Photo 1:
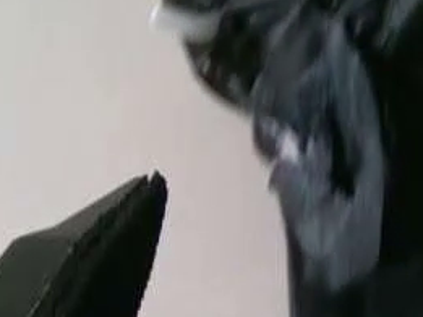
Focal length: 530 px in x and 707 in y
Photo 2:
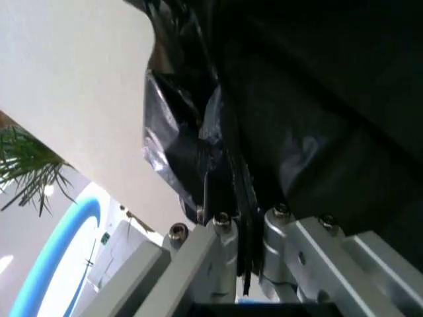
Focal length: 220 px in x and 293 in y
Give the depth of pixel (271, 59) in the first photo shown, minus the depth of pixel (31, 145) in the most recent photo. -1.055 metres
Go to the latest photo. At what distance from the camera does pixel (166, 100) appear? ~0.165 metres
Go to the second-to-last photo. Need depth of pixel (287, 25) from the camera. ~0.169 metres
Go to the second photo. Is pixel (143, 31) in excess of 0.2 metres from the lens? Yes
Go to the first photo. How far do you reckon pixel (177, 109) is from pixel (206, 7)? ~0.106 metres
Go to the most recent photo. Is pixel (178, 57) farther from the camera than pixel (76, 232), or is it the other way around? Pixel (76, 232)
